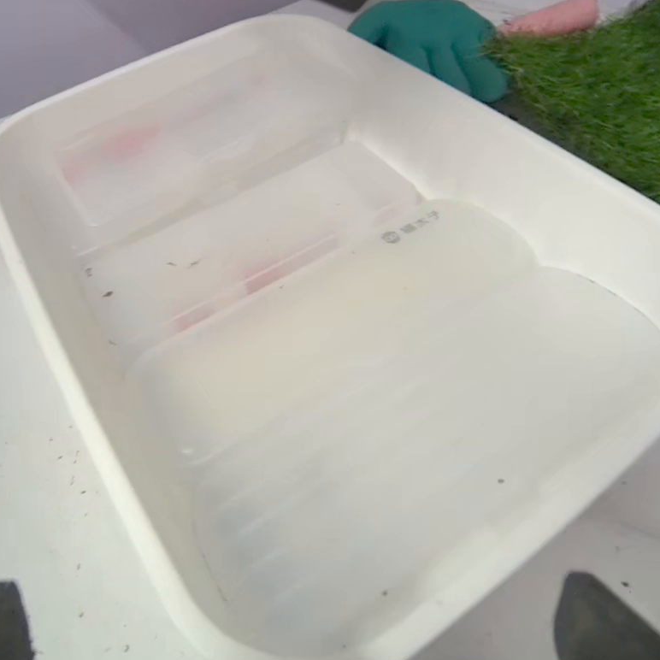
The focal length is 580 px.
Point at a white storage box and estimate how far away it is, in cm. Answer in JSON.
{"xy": [374, 327], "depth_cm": 28.6}
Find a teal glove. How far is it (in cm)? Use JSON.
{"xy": [432, 31], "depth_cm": 47.6}
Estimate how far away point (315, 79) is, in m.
0.39
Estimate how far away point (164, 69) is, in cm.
39.6
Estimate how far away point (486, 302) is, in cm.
28.9
